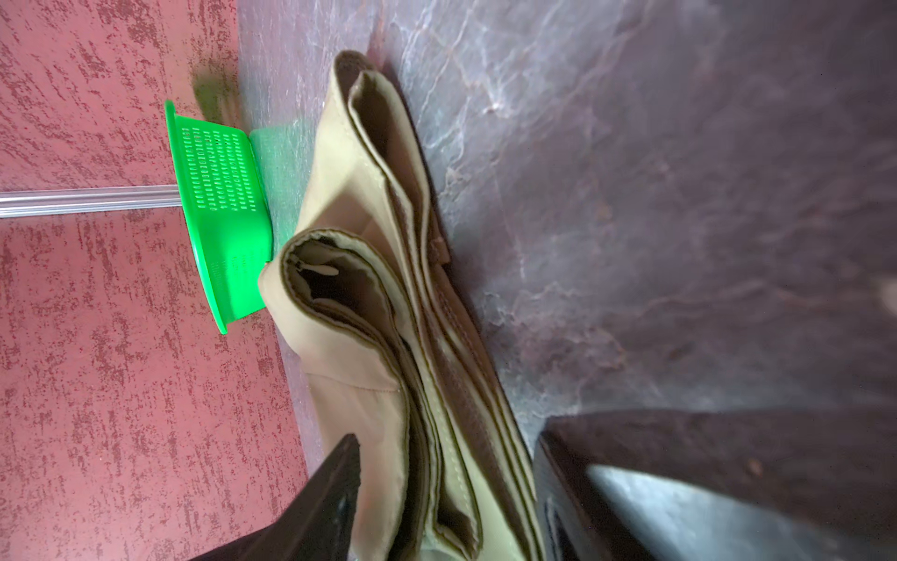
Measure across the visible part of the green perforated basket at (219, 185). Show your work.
True size ≈ 32.5 cm
Edge pixels: (203, 121), (251, 313)
Size in pixels = sqrt((251 - 203)^2 + (313 - 121)^2) = 198 px
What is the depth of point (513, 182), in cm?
8.7
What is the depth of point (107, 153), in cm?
58.2
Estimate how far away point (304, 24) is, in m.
0.203
